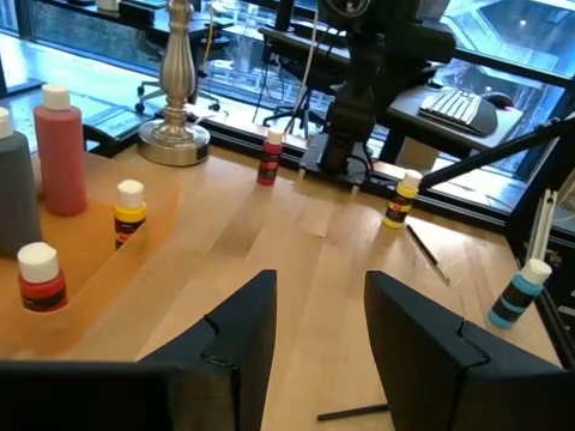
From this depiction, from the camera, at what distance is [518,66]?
3.072 m

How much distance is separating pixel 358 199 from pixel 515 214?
0.946ft

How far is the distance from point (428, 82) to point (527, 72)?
2.322m

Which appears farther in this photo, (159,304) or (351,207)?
(351,207)

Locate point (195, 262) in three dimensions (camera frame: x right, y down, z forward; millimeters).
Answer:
(-116, 60, 487)

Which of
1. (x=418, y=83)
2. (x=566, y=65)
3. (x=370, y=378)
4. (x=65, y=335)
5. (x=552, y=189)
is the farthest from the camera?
(x=566, y=65)

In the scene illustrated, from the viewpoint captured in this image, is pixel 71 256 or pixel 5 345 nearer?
pixel 5 345

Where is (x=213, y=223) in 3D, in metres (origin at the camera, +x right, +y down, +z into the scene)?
(-0.108, 0.011, 0.565)

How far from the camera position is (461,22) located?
2.994 m

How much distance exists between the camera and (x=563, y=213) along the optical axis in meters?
3.043

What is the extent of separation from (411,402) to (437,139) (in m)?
1.030

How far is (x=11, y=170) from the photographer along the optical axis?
373mm

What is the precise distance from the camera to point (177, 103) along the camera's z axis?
0.663 metres

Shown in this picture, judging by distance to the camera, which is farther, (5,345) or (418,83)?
(418,83)

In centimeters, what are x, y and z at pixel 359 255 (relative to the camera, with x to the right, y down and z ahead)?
(10.8, 6.0, 57.9)

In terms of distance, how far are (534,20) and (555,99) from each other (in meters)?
0.665

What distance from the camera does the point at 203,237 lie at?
531 millimetres

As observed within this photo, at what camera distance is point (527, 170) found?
11.301ft

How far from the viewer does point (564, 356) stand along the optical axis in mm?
495

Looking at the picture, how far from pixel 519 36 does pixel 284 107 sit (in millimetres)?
1898

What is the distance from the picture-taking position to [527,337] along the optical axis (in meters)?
0.511

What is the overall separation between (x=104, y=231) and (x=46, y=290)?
0.190 meters

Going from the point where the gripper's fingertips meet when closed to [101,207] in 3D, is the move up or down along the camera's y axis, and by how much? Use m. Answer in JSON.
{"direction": "up", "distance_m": 0.031}

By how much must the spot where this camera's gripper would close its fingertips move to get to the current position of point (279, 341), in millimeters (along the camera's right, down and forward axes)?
(-18, 115, 305)

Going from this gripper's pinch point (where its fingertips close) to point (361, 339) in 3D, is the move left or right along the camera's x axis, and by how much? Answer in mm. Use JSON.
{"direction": "right", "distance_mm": 75}

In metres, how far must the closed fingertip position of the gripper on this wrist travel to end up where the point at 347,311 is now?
0.384

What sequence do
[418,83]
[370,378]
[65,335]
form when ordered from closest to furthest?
[65,335], [370,378], [418,83]
